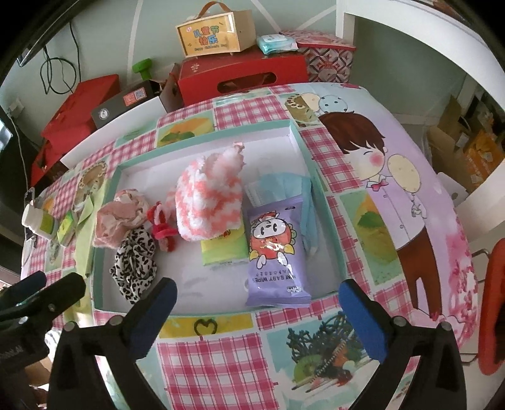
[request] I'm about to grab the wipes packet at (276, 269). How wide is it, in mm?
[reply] 49 mm.
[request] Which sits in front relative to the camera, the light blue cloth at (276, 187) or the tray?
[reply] The light blue cloth.
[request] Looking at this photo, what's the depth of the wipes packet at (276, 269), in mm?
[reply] 161 mm.
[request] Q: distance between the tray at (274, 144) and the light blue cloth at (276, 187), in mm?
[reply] 92 mm.
